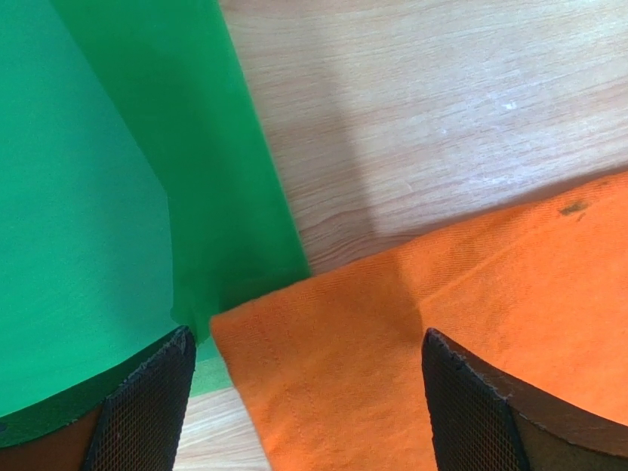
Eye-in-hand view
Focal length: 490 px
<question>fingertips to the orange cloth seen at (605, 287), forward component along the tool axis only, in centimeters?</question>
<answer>1.3 cm</answer>
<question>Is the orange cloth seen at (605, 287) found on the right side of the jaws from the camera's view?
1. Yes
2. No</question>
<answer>1</answer>
